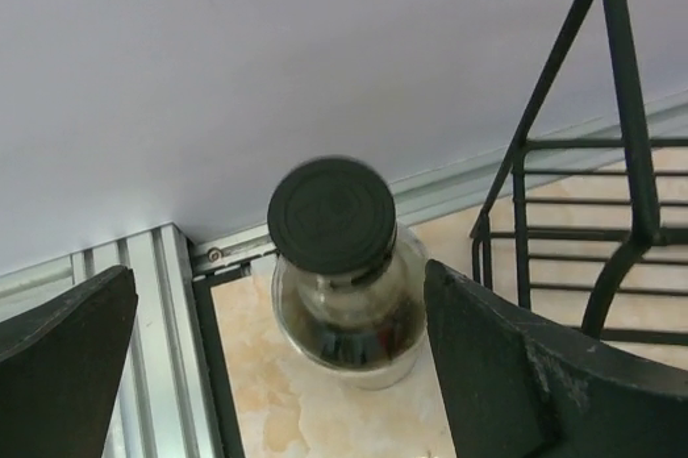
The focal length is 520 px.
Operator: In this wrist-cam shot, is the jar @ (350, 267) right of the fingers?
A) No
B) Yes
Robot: B
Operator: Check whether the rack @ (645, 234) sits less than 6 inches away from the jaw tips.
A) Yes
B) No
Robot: A
